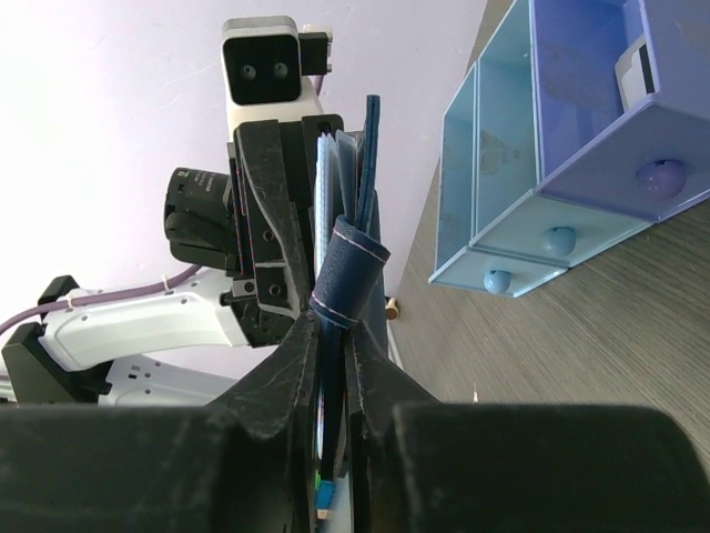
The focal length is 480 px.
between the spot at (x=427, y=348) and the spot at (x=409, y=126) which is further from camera the spot at (x=409, y=126)
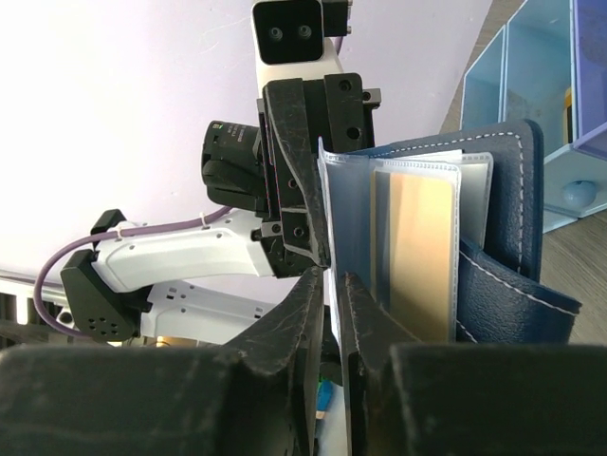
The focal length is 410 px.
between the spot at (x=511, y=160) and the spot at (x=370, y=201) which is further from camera the spot at (x=370, y=201)
